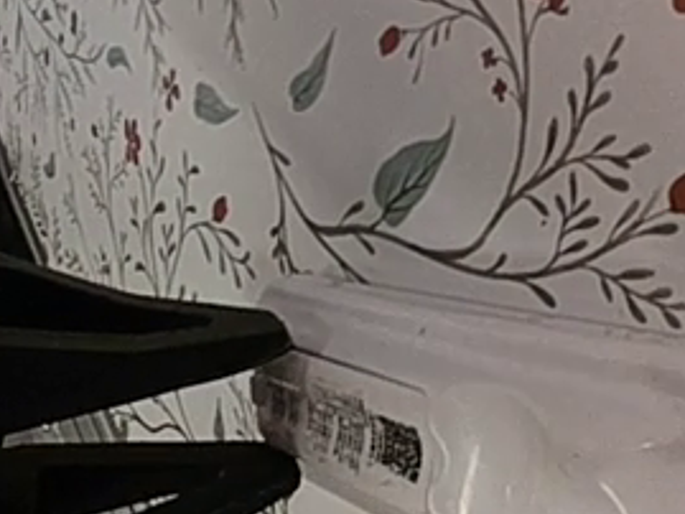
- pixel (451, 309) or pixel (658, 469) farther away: Pixel (451, 309)
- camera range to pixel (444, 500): 148 millimetres
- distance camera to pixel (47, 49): 432 millimetres
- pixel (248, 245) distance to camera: 254 millimetres
